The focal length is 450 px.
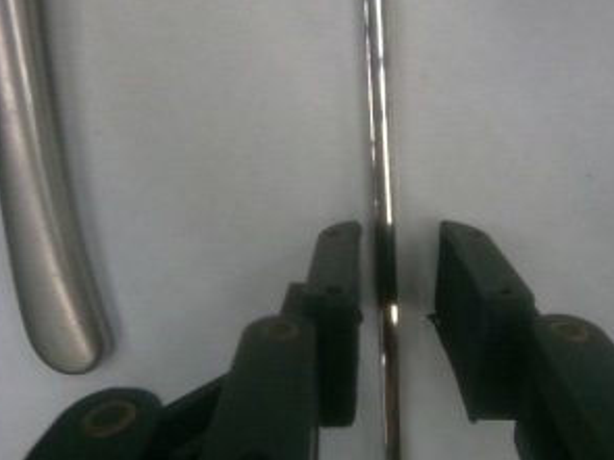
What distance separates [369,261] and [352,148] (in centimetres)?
2.8

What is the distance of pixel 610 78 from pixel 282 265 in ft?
0.296

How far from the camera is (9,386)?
4.94 inches

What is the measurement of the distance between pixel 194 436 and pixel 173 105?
0.075m

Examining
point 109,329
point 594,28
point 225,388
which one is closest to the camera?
point 225,388

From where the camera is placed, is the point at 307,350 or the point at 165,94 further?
the point at 165,94

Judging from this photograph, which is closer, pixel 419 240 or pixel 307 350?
pixel 307 350

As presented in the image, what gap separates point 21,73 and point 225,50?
4.5 cm

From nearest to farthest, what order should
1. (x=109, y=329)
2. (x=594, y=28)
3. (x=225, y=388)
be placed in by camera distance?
(x=225, y=388)
(x=594, y=28)
(x=109, y=329)

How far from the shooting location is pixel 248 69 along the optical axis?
0.351 ft

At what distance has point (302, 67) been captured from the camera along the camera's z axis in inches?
4.16

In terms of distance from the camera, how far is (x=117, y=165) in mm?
114

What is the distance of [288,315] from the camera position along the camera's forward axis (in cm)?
7.4

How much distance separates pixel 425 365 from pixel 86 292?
85mm

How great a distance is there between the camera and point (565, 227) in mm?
104

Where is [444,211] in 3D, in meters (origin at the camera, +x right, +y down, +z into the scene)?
(0.033, -0.005, 0.107)

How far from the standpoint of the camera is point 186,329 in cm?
11.8

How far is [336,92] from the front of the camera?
4.15 inches

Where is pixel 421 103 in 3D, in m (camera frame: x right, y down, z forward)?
(0.027, -0.030, 0.104)

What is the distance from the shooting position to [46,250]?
114 mm

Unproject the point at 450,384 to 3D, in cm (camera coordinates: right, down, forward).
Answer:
(3.7, 4.0, 11.3)

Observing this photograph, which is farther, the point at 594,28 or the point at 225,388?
the point at 594,28

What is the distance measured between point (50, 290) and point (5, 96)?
0.045 metres
